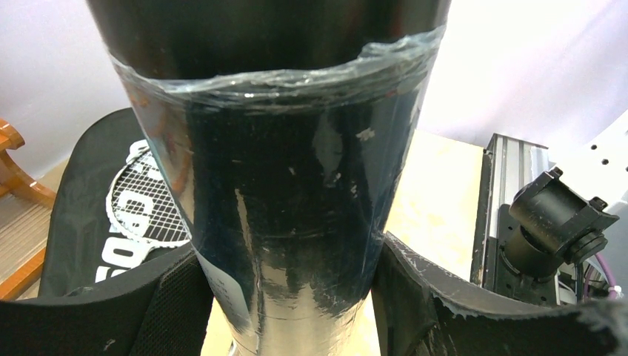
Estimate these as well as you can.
In camera coordinates, the spot at pixel 364,258 has a depth of 9 cm.
In camera coordinates, the spot at pixel 585,288 has a depth of 41 cm.
In camera coordinates, the spot at pixel 198,251 has a depth of 9 cm.
In camera coordinates, the spot at pixel 605,162 has a depth of 31 cm.
In camera coordinates, the spot at pixel 304,306 has a depth of 9 cm.
In camera coordinates, the spot at pixel 346,303 has a depth of 10 cm.
